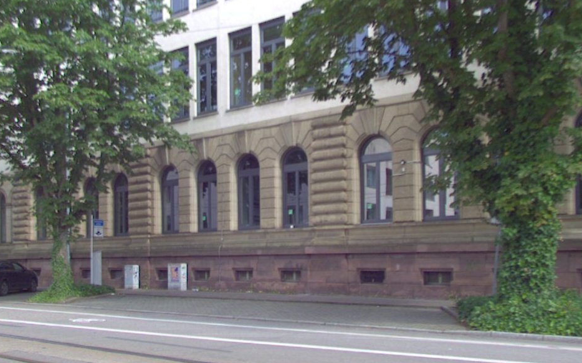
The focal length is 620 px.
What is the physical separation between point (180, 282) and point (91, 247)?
409 cm

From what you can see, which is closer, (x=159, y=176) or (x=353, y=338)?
(x=353, y=338)

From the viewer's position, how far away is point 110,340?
430 inches

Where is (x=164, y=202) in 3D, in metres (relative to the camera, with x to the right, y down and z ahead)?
(-5.74, 0.92, 27.82)

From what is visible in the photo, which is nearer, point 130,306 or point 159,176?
point 130,306

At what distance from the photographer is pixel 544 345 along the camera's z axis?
10719 mm

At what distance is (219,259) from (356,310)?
891 centimetres

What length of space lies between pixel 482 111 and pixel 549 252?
10.3 feet

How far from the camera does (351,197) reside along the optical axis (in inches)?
857

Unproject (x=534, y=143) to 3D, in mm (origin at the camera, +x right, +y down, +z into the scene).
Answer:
(4735, -695, 12826)

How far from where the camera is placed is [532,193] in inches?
488

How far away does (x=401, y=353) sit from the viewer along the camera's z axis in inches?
376

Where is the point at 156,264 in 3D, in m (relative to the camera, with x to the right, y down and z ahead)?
(-5.91, 3.53, 26.71)

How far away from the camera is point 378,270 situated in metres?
20.7

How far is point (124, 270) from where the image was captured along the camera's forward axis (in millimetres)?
27768

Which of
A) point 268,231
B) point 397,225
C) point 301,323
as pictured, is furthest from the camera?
point 268,231

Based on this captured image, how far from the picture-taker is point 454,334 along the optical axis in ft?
40.4

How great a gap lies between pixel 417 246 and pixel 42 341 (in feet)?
41.1

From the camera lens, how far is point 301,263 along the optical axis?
73.6ft

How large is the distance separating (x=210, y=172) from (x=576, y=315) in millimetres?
17524

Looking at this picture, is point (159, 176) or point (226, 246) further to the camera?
point (159, 176)

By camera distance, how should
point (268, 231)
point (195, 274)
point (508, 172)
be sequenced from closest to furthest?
point (508, 172) → point (268, 231) → point (195, 274)

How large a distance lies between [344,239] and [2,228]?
2510cm
